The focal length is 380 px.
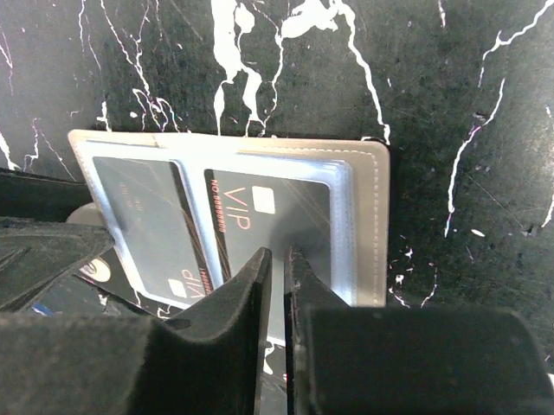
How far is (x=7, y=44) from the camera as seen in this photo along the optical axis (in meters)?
0.19

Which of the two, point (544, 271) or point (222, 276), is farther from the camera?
point (222, 276)

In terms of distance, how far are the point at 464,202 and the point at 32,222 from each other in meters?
0.18

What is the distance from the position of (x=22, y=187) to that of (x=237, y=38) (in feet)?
0.45

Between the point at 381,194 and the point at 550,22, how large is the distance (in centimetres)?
6.6

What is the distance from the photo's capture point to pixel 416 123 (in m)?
0.12

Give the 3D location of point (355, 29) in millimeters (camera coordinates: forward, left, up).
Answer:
(113, -24, 54)

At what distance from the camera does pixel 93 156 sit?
186 mm

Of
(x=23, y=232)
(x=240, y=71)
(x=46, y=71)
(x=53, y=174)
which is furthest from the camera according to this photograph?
(x=53, y=174)

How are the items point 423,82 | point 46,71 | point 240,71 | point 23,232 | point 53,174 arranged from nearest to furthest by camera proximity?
point 423,82 < point 240,71 < point 23,232 < point 46,71 < point 53,174

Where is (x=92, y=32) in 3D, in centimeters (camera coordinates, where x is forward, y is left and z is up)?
(16.2, 7.8, 7.4)

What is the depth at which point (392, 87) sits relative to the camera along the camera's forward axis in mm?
116

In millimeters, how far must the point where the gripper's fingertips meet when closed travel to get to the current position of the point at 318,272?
20

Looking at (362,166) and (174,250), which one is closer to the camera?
(362,166)

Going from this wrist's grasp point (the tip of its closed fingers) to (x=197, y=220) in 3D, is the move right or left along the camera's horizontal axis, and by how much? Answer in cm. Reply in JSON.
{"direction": "left", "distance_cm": 3.5}

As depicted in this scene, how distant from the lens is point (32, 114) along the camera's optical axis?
209 mm

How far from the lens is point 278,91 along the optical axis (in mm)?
135

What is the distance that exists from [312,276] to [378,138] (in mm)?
52

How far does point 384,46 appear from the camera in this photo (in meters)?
0.11

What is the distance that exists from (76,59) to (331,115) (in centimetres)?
12.4

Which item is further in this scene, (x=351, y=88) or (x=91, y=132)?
(x=91, y=132)

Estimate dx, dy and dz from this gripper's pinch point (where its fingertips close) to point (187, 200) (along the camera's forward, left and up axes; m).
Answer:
(0.019, 0.039, 0.022)

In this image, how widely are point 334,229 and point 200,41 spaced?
0.282 ft

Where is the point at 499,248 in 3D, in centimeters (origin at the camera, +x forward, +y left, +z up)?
(12.3, -7.5, -1.4)

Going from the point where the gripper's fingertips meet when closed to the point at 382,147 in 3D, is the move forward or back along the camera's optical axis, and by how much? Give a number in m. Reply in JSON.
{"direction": "back", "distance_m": 0.024}

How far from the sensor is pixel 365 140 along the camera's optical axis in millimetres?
128

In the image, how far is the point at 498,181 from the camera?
0.372 feet
